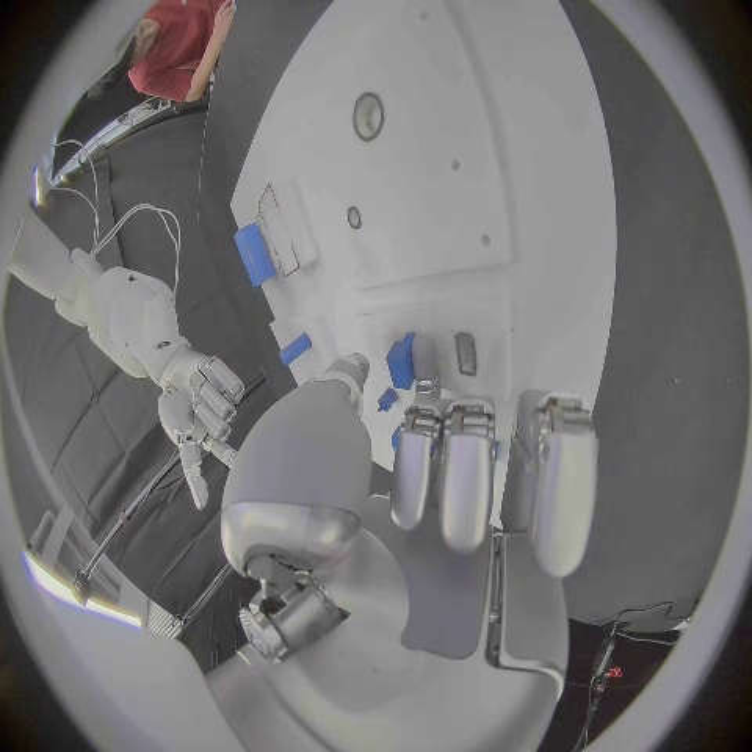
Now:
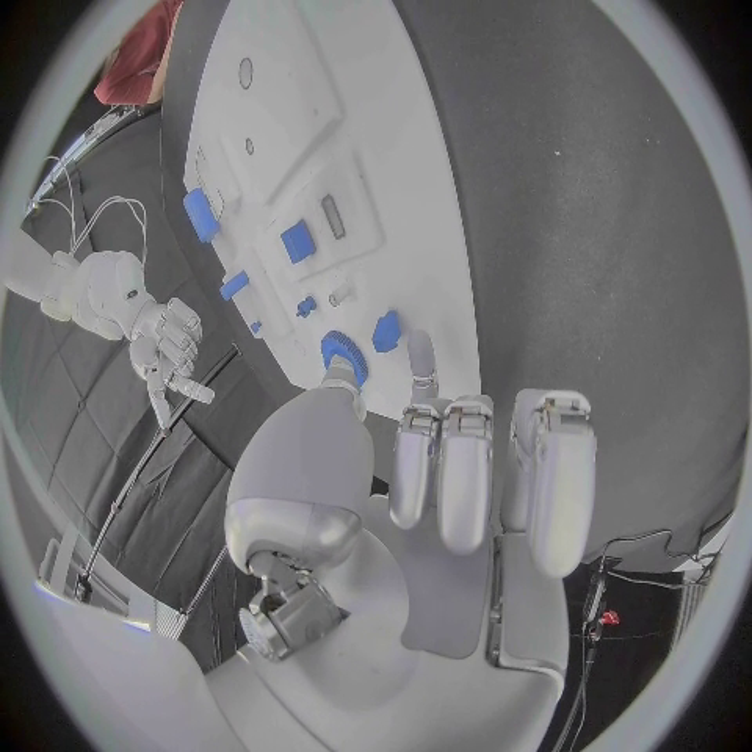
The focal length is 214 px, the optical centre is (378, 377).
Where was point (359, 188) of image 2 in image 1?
[507, 344]
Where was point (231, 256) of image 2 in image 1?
[288, 310]
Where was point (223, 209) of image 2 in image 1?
[295, 269]
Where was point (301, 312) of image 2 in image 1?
[384, 409]
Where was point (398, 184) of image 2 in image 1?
[549, 357]
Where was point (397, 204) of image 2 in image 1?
[539, 372]
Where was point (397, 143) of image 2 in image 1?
[563, 323]
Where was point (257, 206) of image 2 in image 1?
[342, 280]
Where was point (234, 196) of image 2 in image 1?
[309, 258]
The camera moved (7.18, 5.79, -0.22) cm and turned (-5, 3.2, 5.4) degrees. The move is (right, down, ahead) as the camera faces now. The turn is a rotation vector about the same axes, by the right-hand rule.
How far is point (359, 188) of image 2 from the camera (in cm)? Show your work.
Same point in image 1: (507, 344)
Lens distortion: too large to triangulate
Depth ≈ 10.5 cm
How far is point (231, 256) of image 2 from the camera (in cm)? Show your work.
Same point in image 1: (288, 310)
Lens distortion: too large to triangulate
Depth ≈ 25.8 cm
